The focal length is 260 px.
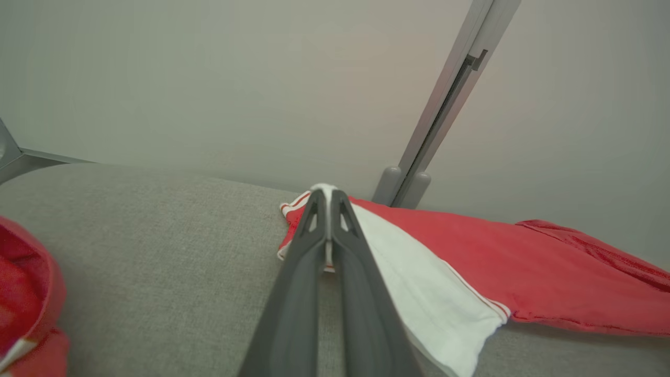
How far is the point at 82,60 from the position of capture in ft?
1.62

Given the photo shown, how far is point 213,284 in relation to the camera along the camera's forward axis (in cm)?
18.1

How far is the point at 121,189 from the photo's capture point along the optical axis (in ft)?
0.79

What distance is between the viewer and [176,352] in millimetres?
144

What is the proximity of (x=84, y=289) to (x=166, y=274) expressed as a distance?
0.05 metres

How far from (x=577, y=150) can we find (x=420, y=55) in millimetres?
374

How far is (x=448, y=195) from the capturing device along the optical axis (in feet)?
1.98

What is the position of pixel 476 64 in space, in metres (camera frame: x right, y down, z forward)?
(0.238, -0.200, 0.422)

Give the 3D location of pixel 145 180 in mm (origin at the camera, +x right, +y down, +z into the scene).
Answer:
(-192, -3, 255)

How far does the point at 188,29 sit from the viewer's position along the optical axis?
1.434 feet

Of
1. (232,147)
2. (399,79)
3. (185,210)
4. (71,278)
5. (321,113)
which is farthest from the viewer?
(232,147)

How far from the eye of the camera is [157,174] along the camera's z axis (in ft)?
0.88

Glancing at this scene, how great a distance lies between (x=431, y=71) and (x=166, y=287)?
46.5 cm

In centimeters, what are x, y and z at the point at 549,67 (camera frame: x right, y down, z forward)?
(35.4, -19.1, 40.6)

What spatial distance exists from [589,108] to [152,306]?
2.192 feet

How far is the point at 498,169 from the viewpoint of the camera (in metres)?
0.54

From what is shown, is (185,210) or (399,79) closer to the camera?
(185,210)

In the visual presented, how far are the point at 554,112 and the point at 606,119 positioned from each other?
0.321 ft

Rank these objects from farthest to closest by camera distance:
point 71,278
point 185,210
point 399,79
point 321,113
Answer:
point 321,113 → point 399,79 → point 185,210 → point 71,278

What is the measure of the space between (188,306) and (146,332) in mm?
25

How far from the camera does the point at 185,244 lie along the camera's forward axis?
0.662ft

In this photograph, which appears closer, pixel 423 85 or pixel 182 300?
pixel 182 300

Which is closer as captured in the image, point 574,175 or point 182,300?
point 182,300
